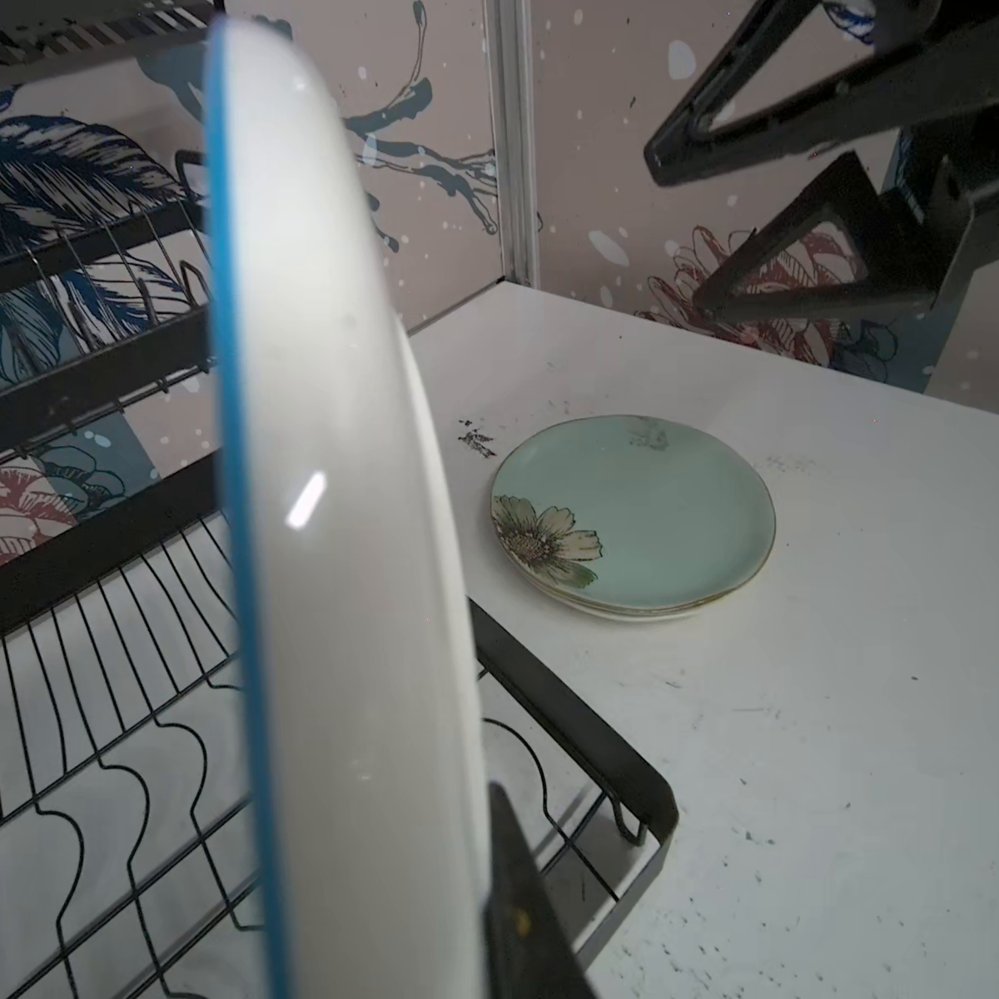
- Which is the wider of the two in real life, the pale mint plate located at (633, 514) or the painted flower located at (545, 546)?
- the pale mint plate
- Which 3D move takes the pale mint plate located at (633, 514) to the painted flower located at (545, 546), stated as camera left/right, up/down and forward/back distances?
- 71 millimetres left, 21 millimetres down and 17 millimetres back
